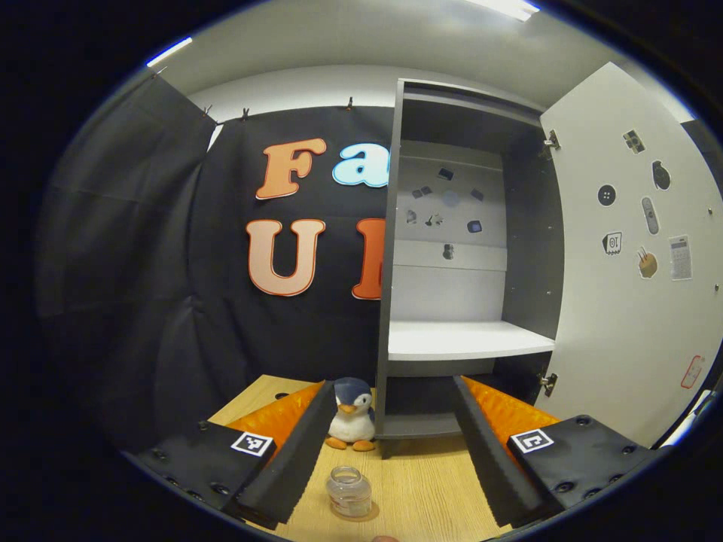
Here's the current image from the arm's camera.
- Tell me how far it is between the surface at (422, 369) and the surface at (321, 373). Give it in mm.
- About 390 millimeters apart.
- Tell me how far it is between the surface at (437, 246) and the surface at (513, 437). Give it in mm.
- About 592 millimeters apart.
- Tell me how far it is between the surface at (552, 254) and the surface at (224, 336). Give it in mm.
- About 1116 millimeters apart.
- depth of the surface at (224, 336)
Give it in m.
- Looks like 0.833 meters.
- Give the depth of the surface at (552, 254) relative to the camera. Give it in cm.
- 38.5 centimeters, roughly.
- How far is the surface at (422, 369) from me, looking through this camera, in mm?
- The surface at (422, 369) sits about 605 millimeters away.
